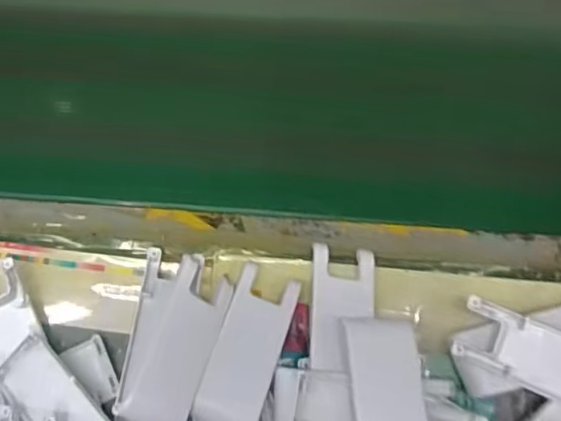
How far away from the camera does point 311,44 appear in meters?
0.78

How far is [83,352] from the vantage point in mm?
375

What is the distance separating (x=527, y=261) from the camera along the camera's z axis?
0.45 metres

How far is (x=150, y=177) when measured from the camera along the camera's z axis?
0.78 m

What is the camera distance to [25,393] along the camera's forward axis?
353 mm

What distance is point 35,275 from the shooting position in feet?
1.27

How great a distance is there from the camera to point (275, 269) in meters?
0.41

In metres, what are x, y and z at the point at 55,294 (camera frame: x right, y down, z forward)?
(-0.156, 0.058, 0.391)

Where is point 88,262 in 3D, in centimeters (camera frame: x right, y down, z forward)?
(-13.4, 3.6, 39.6)

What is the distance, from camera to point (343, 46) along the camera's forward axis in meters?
0.78

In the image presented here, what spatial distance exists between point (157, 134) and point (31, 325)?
1.408ft

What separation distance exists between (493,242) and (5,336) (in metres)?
0.34

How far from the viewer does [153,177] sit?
0.78 m

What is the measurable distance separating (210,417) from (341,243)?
147 millimetres

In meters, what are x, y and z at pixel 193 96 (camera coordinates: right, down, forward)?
(-0.119, -0.153, 0.765)

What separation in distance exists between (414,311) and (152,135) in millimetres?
453
